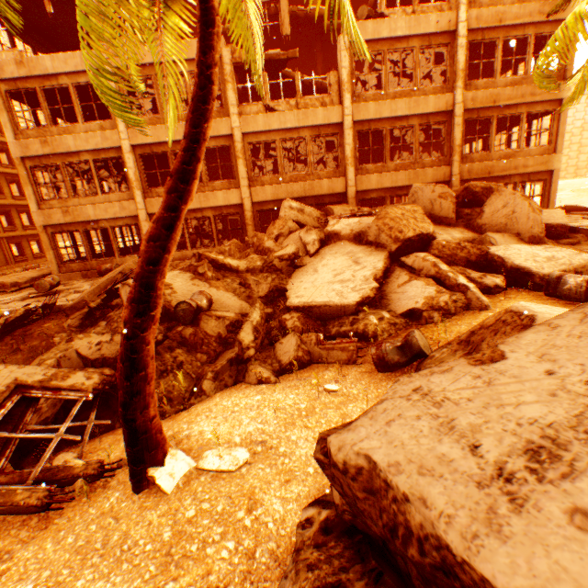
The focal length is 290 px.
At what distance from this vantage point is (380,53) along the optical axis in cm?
1278

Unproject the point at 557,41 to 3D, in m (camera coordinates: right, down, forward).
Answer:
(9.14, -8.76, 10.21)

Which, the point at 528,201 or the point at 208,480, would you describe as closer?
the point at 208,480

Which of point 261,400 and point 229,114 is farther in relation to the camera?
point 229,114

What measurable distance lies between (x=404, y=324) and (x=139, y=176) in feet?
44.2

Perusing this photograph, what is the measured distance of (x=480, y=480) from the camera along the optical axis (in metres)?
1.17

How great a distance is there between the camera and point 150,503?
293 centimetres

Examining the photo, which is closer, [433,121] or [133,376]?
[133,376]

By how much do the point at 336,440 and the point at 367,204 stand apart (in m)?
22.0

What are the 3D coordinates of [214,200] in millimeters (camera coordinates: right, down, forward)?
(-3789, -4446, 14016)

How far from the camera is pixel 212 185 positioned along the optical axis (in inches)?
549

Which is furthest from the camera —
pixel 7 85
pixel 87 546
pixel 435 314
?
pixel 7 85

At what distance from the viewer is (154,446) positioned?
3.12 metres

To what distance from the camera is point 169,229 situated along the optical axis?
300 centimetres

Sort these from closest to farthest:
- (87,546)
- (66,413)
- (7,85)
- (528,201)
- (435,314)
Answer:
(87,546), (66,413), (435,314), (528,201), (7,85)

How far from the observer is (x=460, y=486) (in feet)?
3.87

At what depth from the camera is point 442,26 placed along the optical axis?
40.7 ft

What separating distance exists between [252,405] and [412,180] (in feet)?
44.4

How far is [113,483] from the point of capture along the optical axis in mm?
3328

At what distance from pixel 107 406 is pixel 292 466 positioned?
3448 millimetres

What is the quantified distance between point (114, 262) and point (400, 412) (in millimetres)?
16444

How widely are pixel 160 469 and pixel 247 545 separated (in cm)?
132

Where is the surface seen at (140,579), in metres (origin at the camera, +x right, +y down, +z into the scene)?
(-1.15, 2.14, 2.20)
